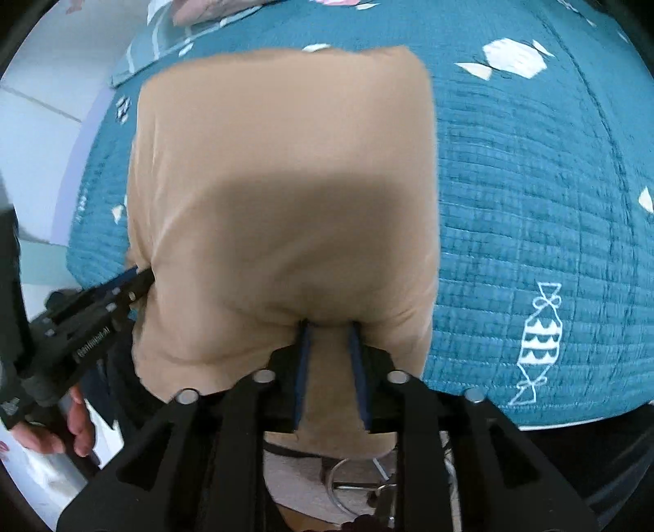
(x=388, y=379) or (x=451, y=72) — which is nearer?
(x=388, y=379)

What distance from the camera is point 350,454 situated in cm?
11.0

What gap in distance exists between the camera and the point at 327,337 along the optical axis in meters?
0.12

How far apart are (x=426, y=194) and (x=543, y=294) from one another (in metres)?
0.10

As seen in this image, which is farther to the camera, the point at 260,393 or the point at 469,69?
the point at 469,69

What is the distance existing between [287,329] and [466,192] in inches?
5.38

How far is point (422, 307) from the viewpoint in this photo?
0.12 metres

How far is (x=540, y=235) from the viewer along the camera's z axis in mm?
119

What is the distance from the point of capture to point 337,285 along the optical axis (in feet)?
0.38

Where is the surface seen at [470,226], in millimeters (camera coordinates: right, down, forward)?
(89, -25, 139)

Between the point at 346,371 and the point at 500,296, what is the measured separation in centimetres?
10.1

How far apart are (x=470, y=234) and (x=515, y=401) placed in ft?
0.38

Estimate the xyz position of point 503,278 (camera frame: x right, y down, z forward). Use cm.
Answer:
(10.7, 0.7, 12.8)

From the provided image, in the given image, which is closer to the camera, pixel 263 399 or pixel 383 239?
pixel 263 399

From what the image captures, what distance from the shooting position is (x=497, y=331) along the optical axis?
12.5 centimetres

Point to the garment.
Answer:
(285,163)

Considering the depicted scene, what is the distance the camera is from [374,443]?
0.11 metres

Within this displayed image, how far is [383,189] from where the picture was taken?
10.7 centimetres
